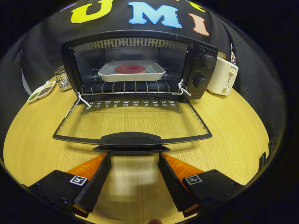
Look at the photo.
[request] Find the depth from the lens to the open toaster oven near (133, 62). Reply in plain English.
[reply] The camera is 10 inches from the open toaster oven near (133, 62).
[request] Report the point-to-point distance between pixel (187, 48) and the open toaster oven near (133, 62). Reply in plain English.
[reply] My estimate is 7 inches.
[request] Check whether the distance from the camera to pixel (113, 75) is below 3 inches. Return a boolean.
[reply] false
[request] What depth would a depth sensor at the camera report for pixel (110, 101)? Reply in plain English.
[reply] It's roughly 8 inches from the lens.
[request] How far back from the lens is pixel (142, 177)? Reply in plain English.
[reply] Approximately 4 inches.
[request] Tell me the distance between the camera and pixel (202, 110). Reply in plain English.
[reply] It's about 9 inches away.
